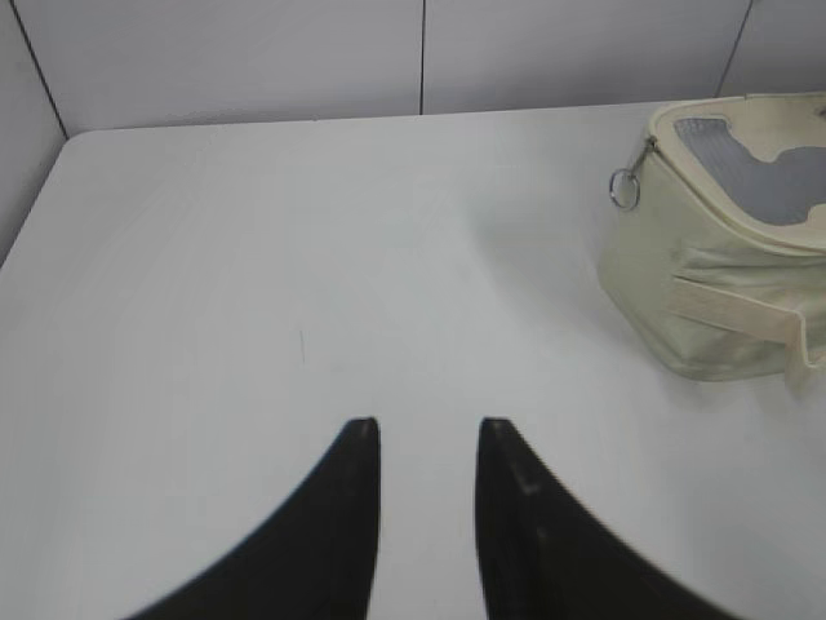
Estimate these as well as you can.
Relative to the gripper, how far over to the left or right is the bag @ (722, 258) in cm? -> 17.3 cm right.
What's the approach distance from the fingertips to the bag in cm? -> ~24.8 cm.
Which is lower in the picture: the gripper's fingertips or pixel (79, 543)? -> Pixel (79, 543).
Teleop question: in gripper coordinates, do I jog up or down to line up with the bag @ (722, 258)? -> Down.
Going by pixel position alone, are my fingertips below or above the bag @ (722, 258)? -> Below.
